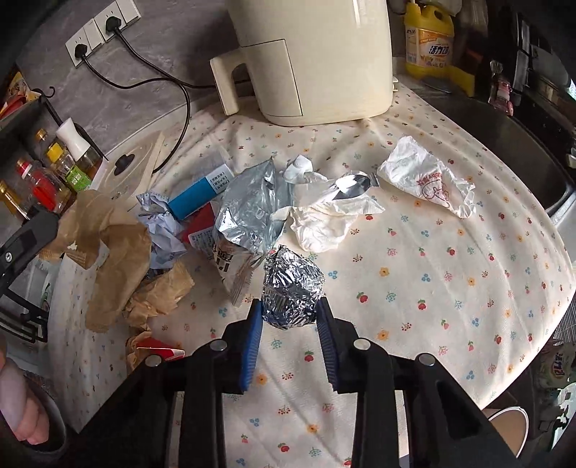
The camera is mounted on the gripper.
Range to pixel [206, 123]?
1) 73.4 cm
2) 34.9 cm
2

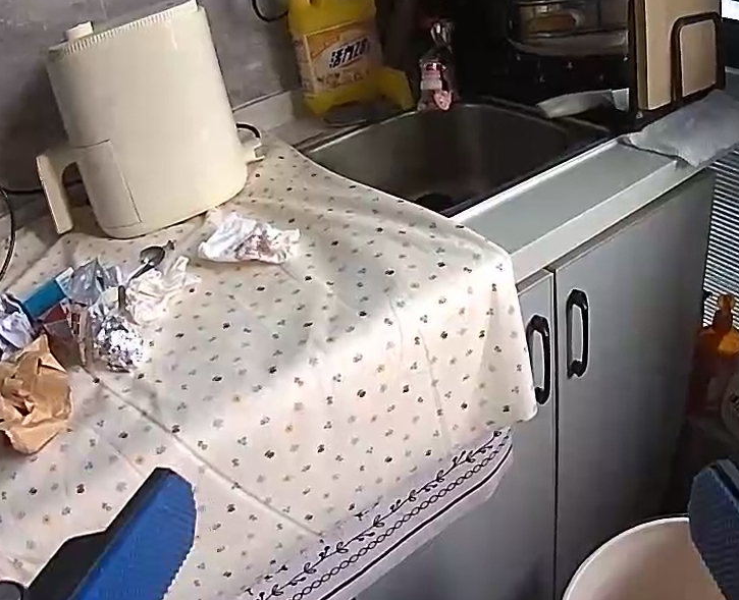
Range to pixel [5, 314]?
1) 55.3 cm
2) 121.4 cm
1

